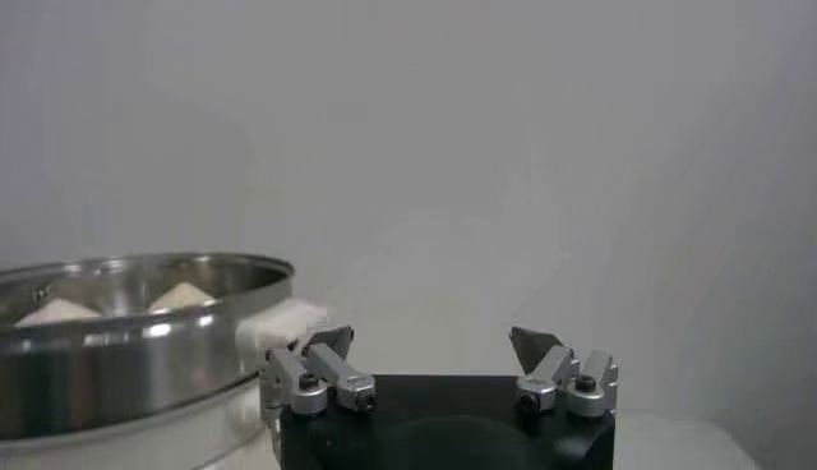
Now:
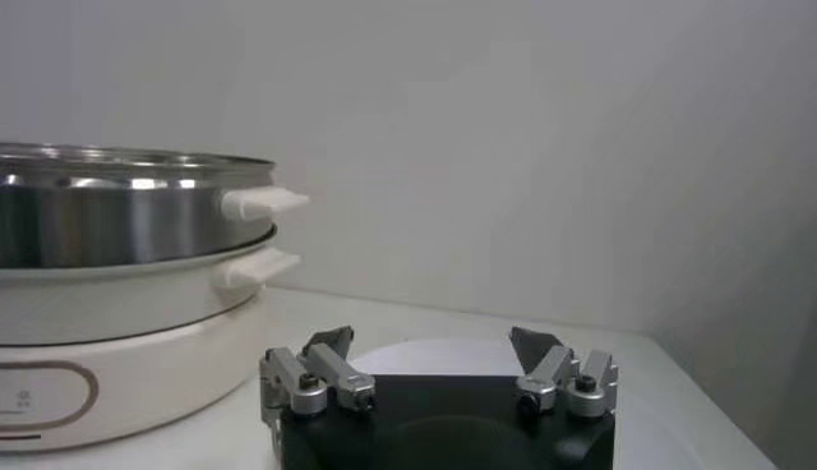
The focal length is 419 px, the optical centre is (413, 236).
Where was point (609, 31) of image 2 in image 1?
[632, 101]
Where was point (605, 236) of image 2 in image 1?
[649, 312]
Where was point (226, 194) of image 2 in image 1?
[241, 325]
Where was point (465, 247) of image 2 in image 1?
[497, 327]
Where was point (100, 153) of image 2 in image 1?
[122, 263]
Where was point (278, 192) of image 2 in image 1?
[297, 307]
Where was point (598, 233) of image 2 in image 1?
[640, 308]
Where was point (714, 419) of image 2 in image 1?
out of view
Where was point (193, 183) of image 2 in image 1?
[208, 321]
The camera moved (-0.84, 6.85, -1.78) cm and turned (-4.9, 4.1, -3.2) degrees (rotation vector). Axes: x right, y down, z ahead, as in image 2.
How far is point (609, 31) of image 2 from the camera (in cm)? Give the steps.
Match in image 1: (632, 101)
Lens distortion: small
Without the rotation = (632, 101) rotated by (4.9, -4.1, 3.2) degrees = (609, 78)
Parallax in y = 78 - 31 = 47 px
Pixels from centre = 78 - 236 = -158 px
Depth = (focal length * move down - pixels from centre * move ahead) / parallax = (419 * 6.85 - (-158) * (-1.78)) / 47 = (2870.15 - 281.24) / 47 = 2588.91 / 47 = 55.1 cm
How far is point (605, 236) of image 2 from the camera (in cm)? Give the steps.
Match in image 1: (649, 312)
Lens distortion: small
Without the rotation = (649, 312) rotated by (4.9, -4.1, 3.2) degrees = (605, 285)
Parallax in y = 285 - 236 = 49 px
Pixels from centre = 285 - 236 = 49 px
Depth = (focal length * move down - pixels from centre * move ahead) / parallax = (419 * 6.85 - 49 * (-1.78)) / 49 = (2870.15 - (-87.22)) / 49 = 2957.37 / 49 = 60.4 cm
